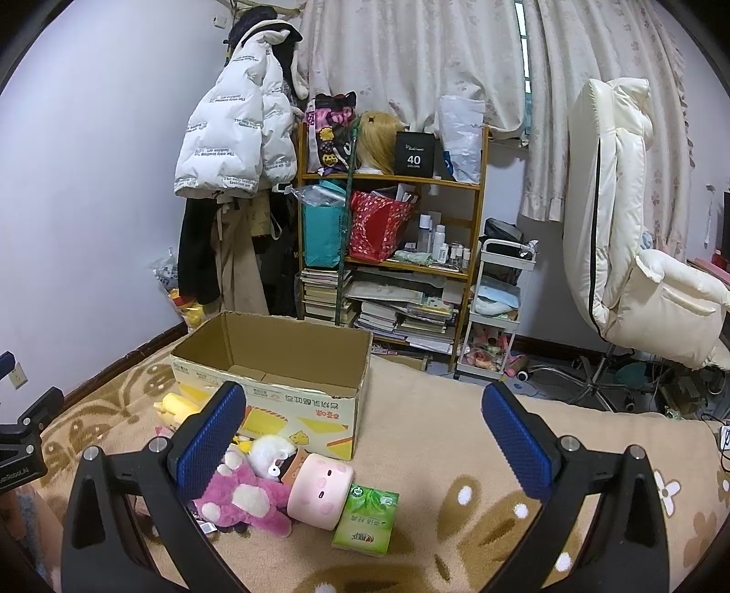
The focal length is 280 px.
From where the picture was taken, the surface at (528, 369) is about one hundred five centimetres away.
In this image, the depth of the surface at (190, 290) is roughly one hundred one centimetres.
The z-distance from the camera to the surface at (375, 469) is thirty centimetres.
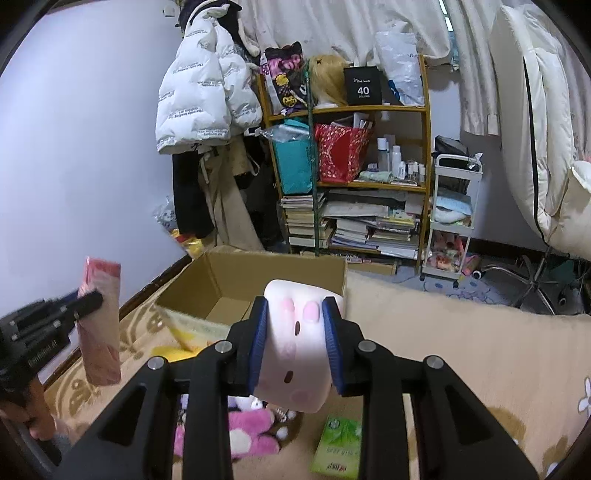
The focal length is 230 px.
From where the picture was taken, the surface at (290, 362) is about ten centimetres away.
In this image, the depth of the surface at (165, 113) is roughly sixty-five centimetres.
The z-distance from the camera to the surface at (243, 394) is six centimetres.
